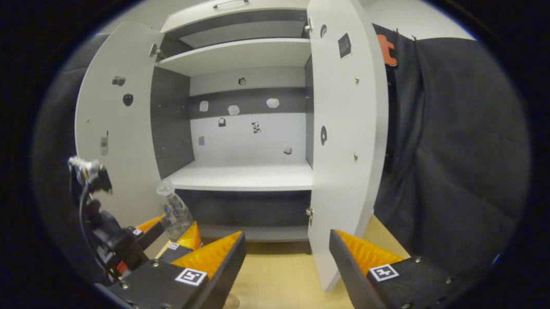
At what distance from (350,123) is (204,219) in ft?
2.087

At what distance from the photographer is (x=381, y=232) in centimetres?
54.9

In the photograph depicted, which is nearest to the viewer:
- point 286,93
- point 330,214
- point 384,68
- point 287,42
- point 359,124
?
point 384,68

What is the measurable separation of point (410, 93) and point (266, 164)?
86.4 centimetres

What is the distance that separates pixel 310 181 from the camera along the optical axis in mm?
434

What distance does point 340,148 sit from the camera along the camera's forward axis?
0.227 meters

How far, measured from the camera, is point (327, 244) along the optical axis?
26.6cm

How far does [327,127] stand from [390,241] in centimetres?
64.0

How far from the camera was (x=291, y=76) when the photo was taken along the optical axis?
1.978 ft

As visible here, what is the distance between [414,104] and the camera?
61.5 cm

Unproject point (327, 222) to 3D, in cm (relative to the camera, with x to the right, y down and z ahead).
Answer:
(10.1, 14.9, 28.5)

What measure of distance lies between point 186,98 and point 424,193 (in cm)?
134.8

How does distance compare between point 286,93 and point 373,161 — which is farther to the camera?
point 286,93

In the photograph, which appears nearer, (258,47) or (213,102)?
(258,47)

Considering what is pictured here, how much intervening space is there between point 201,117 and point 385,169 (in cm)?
95.2

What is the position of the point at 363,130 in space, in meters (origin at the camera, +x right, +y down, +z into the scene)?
(0.093, -0.031, 0.156)

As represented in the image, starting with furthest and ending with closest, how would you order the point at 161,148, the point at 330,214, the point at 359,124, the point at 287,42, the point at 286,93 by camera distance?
the point at 286,93, the point at 161,148, the point at 287,42, the point at 330,214, the point at 359,124

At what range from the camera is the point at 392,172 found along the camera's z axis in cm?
74.3

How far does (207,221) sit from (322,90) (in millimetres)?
630

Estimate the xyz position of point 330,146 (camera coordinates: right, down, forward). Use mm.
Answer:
(96, -17, 275)

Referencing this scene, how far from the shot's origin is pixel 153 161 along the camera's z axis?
0.394 m

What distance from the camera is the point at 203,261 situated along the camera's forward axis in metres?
0.082

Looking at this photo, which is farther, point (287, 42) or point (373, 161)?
point (287, 42)
